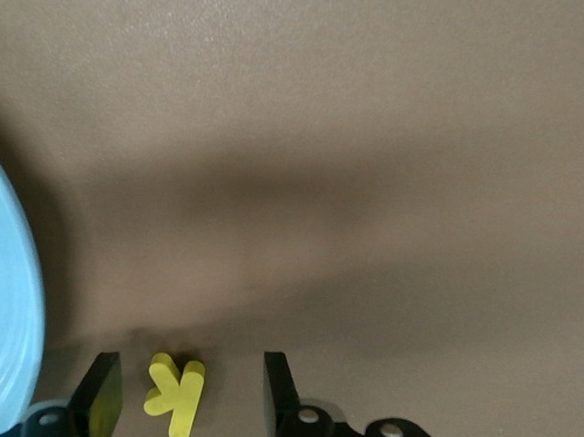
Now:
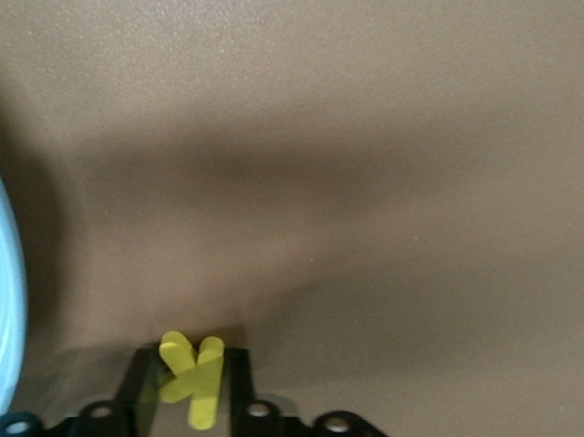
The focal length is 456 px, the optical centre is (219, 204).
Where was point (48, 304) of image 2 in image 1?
[60, 324]
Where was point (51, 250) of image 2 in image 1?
[64, 278]
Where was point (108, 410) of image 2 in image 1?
on the gripper
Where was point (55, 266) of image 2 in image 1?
[67, 292]
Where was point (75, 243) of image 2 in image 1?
[85, 273]
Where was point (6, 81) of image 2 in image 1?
[32, 139]
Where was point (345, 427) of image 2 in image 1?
on the gripper
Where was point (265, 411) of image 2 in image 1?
on the gripper
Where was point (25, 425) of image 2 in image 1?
on the gripper
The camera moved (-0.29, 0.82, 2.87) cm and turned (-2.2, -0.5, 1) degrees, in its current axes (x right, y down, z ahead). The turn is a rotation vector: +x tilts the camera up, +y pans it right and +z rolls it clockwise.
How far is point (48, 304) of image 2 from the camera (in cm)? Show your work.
Match in image 1: (60, 324)
Lens distortion: small
With the camera's turn undone = (60, 324) rotated by (2.2, 0.5, -1) degrees = (68, 308)
Disparity in x = 68 − 48 = 20 px
Pixels from centre = 68 − 219 = -151 px
Depth = (focal length × move right − pixels from centre × move ahead) ÷ disparity = (456 × (-0.29) − (-151) × 2.87) ÷ 20 = (-132.24 − (-433.37)) ÷ 20 = 301.13 ÷ 20 = 15.1 cm
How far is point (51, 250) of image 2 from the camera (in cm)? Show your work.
Match in image 1: (64, 278)
Lens distortion: small
With the camera's turn undone = (64, 278) rotated by (2.2, 0.5, -1) degrees = (70, 263)
Disparity in x = 70 − 51 = 19 px
Pixels from centre = 70 − 219 = -149 px
Depth = (focal length × move right − pixels from centre × move ahead) ÷ disparity = (456 × (-0.29) − (-149) × 2.87) ÷ 19 = (-132.24 − (-427.63)) ÷ 19 = 295.39 ÷ 19 = 15.5 cm
